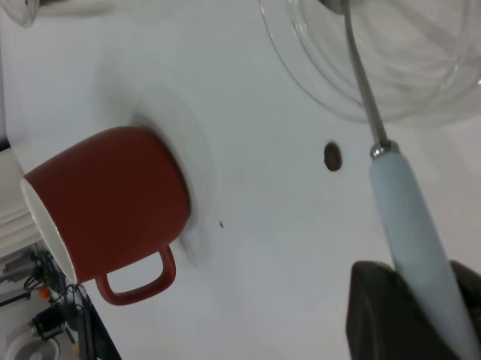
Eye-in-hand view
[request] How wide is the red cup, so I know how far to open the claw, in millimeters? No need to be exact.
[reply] 107
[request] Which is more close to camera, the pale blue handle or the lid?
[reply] pale blue handle
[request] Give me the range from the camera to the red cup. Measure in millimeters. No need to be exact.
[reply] 322
